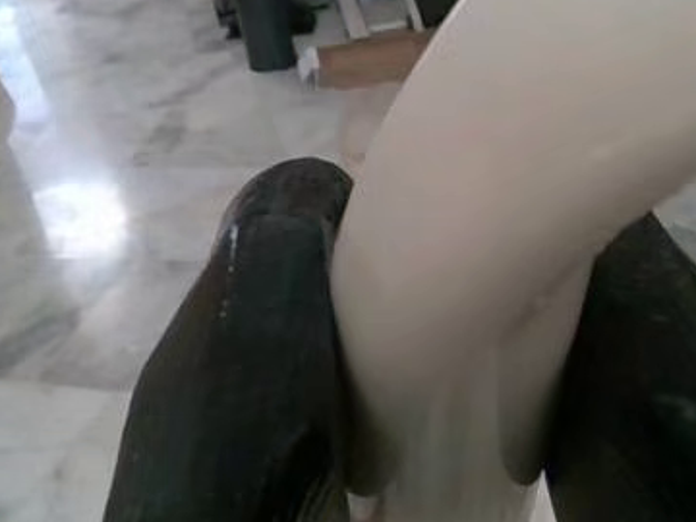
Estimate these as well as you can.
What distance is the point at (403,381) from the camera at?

6.5 cm.

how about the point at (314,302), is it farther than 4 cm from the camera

Yes.

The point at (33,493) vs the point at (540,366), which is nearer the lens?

The point at (540,366).

